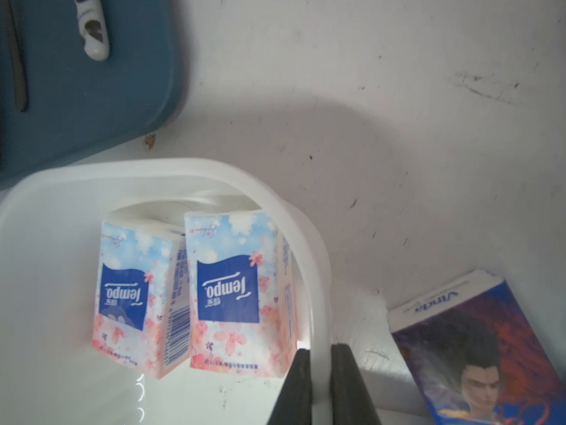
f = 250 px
**How far left or right should I steer the arm to line up with the white rounded plastic storage box at 51,247?**
Left 133 millimetres.

**How far is the white rounded plastic storage box at 51,247 beyond where the jaws currently end, along the gripper axis?**
44 millimetres.

